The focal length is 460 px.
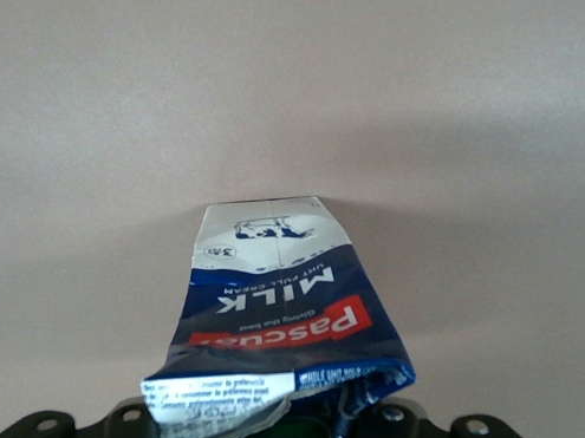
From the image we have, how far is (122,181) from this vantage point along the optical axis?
0.301 metres

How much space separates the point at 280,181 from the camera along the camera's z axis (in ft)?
0.990

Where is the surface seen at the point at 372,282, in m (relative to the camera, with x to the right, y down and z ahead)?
(0.056, 0.044, 0.315)

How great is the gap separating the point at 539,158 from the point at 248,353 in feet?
0.862

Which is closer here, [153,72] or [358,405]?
[358,405]

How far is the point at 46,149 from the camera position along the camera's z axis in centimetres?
29.7

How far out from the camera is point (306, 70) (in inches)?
11.36

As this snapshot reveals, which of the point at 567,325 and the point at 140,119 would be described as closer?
the point at 140,119

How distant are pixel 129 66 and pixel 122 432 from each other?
23.9 cm

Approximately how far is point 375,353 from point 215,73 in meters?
0.225

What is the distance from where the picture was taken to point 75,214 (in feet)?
1.002

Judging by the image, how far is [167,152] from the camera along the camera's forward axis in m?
0.298

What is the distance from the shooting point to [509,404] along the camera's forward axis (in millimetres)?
333

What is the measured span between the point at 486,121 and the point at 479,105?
0.011 m

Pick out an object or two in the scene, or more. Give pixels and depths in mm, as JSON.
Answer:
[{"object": "milk", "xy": [278, 300], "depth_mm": 153}]

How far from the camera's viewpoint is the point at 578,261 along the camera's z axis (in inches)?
12.31

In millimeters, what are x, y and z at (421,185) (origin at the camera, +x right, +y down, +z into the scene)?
(86, -22, 302)

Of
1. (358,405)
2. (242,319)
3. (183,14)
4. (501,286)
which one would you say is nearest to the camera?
(358,405)
